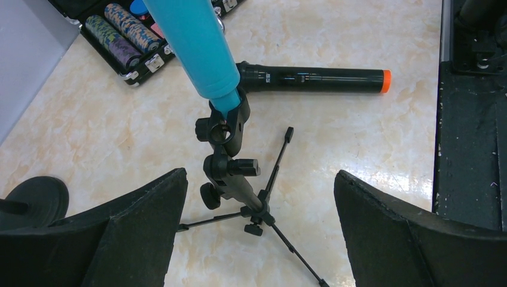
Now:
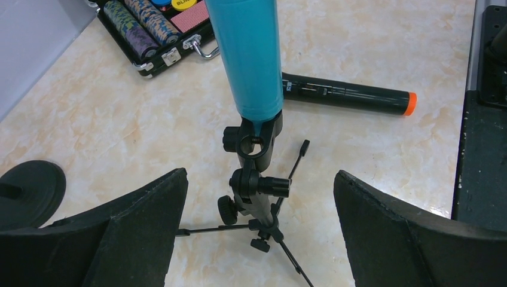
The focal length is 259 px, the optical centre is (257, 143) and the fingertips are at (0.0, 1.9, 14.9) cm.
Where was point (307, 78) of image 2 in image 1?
[286, 68]
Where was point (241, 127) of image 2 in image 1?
[210, 117]
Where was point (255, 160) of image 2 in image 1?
[225, 145]
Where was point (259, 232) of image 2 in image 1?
[251, 218]
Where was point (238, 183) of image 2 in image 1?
[210, 167]
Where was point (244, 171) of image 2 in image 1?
[214, 156]
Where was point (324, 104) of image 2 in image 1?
[305, 91]
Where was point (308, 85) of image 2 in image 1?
[287, 74]
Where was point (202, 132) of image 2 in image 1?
[192, 131]
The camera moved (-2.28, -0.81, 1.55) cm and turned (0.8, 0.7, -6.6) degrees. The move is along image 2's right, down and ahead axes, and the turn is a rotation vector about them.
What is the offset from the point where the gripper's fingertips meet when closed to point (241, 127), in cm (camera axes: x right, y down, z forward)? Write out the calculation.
Match in image 1: (210, 117)
Lens distortion: small
Without the rotation = (210, 117) rotated by (-0.8, -0.7, 6.6) degrees = (210, 115)
Shift in x = 210 - 241 = -31 px
Pixels from centre = 210 - 257 = -47 px
Depth = (focal length * move right - pixels from centre * move ahead) / shift = (259 * (-2.28) - (-47) * 1.55) / (-31) = (-590.52 - (-72.85)) / (-31) = -517.67 / (-31) = 16.7 cm
Right of the camera = (x - centre x) * depth / focal length = (241 - 257) * 16.7 / 259 = -1.0 cm
Down from the camera = (y - centre y) * depth / focal length = (127 - 143) * 16.7 / 259 = -1.0 cm
From the fingertips = (right, down, depth) - fingertips = (-1.0, -1.0, 16.7) - (0.0, 1.9, 14.9) = (-1.0, -2.9, 1.8) cm
Would the fingertips close on that exact spot? no
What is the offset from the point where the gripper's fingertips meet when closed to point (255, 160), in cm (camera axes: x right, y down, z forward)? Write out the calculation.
Match in image 1: (225, 145)
Lens distortion: small
Without the rotation = (225, 145) rotated by (-0.8, -0.7, 6.6) degrees = (222, 145)
Shift in x = 222 - 255 = -33 px
Pixels from centre = 222 - 257 = -35 px
Depth = (focal length * move right - pixels from centre * move ahead) / shift = (259 * (-2.28) - (-35) * 1.55) / (-33) = (-590.52 - (-54.25)) / (-33) = -536.27 / (-33) = 16.3 cm
Right of the camera = (x - centre x) * depth / focal length = (255 - 257) * 16.3 / 259 = -0.1 cm
Down from the camera = (y - centre y) * depth / focal length = (160 - 143) * 16.3 / 259 = 1.1 cm
From the fingertips = (right, down, depth) - fingertips = (-0.1, 1.1, 16.3) - (0.0, 1.9, 14.9) = (-0.1, -0.8, 1.4) cm
Would the fingertips close on that exact spot? no
